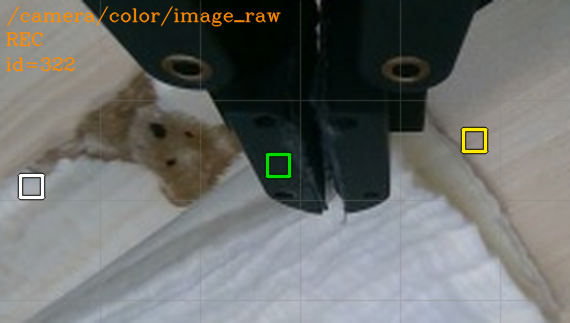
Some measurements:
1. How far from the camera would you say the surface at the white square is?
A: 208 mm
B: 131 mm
A: 208 mm
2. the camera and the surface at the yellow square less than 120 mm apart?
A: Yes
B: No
B: No
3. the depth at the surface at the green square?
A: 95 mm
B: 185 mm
A: 95 mm
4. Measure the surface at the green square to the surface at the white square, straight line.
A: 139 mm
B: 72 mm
A: 139 mm
